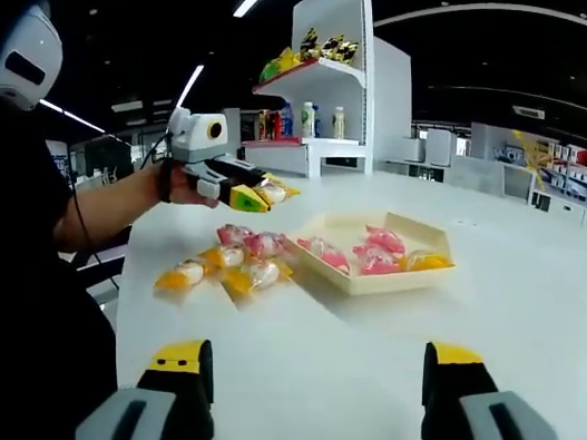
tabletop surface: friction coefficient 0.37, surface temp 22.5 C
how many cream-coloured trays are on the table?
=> There is one cream-coloured tray.
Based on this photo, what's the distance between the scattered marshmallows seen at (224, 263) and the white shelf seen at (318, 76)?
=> 106.3 centimetres
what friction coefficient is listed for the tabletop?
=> The tabletop's listed friction coefficient is 0.37.
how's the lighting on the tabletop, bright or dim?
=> bright
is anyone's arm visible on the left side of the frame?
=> yes, it is
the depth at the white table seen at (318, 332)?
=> 17.4 centimetres
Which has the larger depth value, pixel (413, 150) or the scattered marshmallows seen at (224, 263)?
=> pixel (413, 150)
